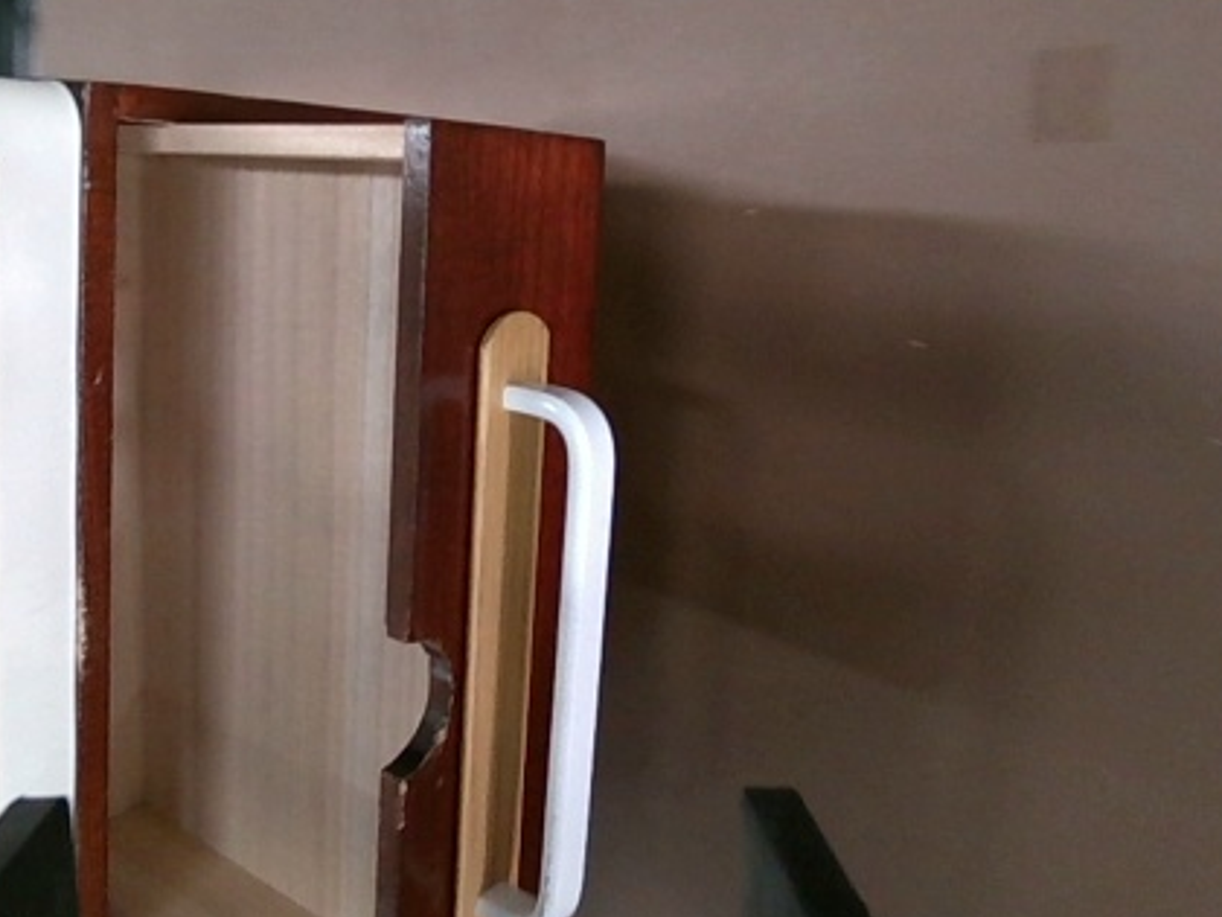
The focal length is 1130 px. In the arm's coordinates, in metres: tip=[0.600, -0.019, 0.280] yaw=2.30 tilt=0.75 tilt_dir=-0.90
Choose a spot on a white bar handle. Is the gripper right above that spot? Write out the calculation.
White bar handle: pixel (580, 636)
Where the gripper would land: (1016, 467)
Offset right in the image ≈ -0.071 m
Offset up in the image ≈ -0.034 m
Image right, in the arm's axes = (cos(yaw), sin(yaw)) = (cos(2.30), sin(2.30)) = (-0.666, 0.746)
Image up, in the arm's axes = (-sin(yaw), cos(yaw)) = (-0.746, -0.666)
Move = offset right * image right + offset up * image up = -0.071 * (-0.666, 0.746) + (-0.034) * (-0.746, -0.666) = (0.073, -0.030) m
Goal = tip + move = (0.600, -0.019) + (0.073, -0.030) = (0.673, -0.049) m
Length of the move = sqrt(0.073^2 + (-0.030)^2) = 0.079 m
Lined up (within 0.02 m)? 0.079 >= 0.02, so no
